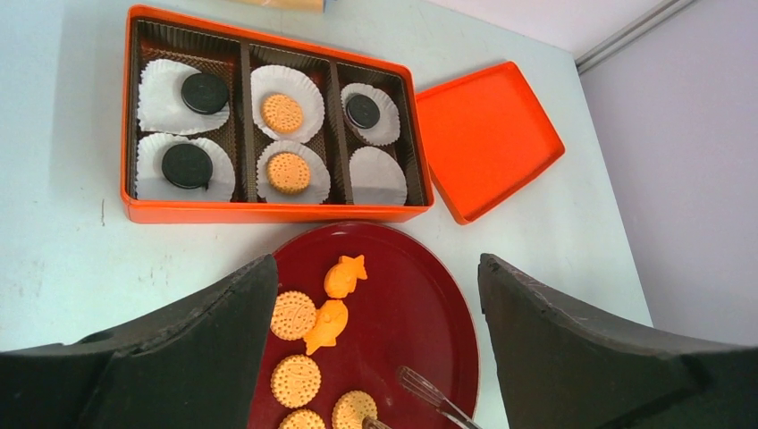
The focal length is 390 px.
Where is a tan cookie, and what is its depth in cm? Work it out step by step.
Location: (280, 109)
Opposite edges: (266, 98), (297, 129)
Apparent size = √((297 − 266)² + (129 − 98)²) = 44 px
Physical size ≈ 4.9 cm
Distance from the camera = focal length × physical size ÷ apparent size = 390 × 4.9 ÷ 44 = 43.4 cm
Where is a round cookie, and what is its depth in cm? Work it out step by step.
Location: (288, 172)
Opposite edges: (266, 173), (309, 173)
Apparent size = 309 − 266 = 43 px
Physical size ≈ 4.7 cm
Distance from the camera = focal length × physical size ÷ apparent size = 390 × 4.7 ÷ 43 = 42.6 cm
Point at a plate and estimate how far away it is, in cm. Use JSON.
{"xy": [408, 328], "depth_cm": 46.1}
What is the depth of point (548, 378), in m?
0.09
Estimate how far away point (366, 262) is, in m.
0.46
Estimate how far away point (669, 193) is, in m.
0.75
